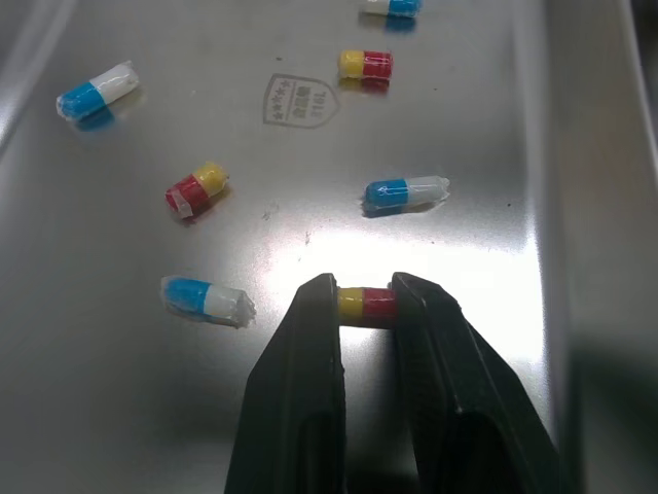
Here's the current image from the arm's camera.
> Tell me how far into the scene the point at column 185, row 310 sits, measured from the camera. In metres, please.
0.097 m.
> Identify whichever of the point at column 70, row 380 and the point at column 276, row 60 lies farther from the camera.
The point at column 276, row 60.
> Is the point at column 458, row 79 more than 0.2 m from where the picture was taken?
Nope.
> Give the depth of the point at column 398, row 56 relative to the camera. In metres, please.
0.132 m.
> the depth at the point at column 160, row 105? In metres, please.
0.121 m.
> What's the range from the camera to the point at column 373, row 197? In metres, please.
0.108 m.
